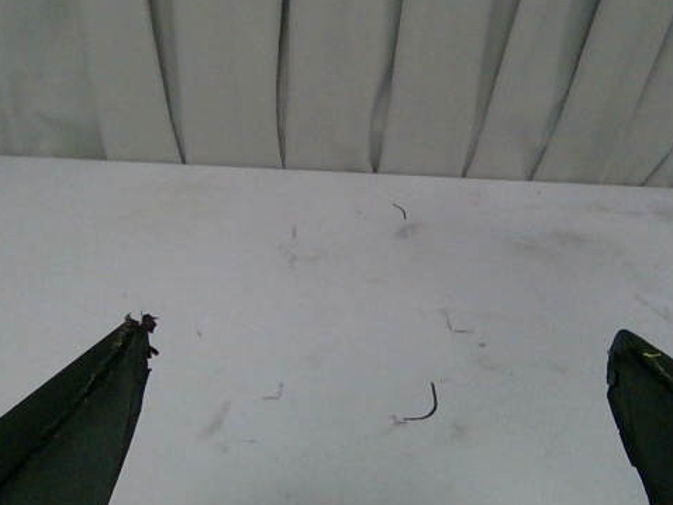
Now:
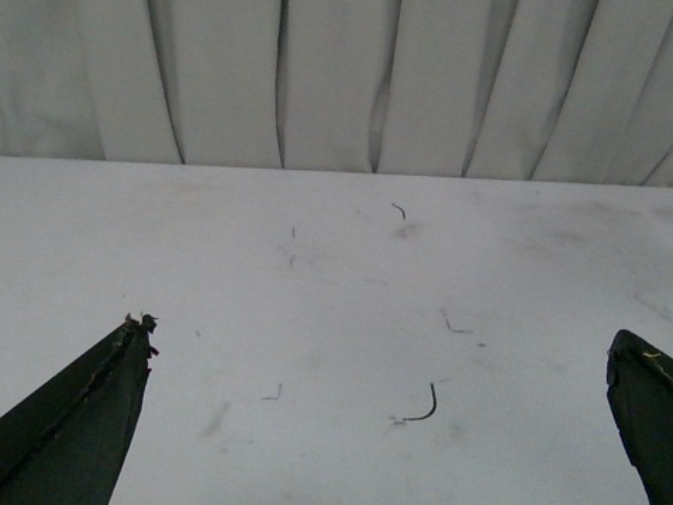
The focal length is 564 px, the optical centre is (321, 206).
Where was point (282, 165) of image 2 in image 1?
[283, 165]
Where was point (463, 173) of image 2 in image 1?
[464, 173]
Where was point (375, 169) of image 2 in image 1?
[375, 169]
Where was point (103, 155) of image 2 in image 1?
[104, 154]
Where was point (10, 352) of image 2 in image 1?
[11, 351]
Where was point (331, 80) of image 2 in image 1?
[332, 80]
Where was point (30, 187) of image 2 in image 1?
[31, 187]
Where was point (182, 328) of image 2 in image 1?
[182, 328]
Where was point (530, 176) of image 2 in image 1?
[530, 176]
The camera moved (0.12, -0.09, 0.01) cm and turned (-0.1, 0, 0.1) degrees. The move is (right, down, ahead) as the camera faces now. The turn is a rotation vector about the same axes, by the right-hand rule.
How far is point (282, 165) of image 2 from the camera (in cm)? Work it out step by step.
Same point in image 1: (283, 165)
Lens distortion: small
Without the rotation = (283, 165) rotated by (0.1, 0, -0.1) degrees = (283, 164)
Parallax in x = 283 - 282 = 1 px, too small to triangulate
Estimated depth ≈ 70.4 cm
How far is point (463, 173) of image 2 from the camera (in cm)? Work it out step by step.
Same point in image 1: (464, 173)
Lens distortion: small
Without the rotation = (464, 173) rotated by (0.1, 0, -0.1) degrees = (464, 172)
Parallax in x = 464 - 463 = 1 px, too small to triangulate
Estimated depth ≈ 70.9 cm
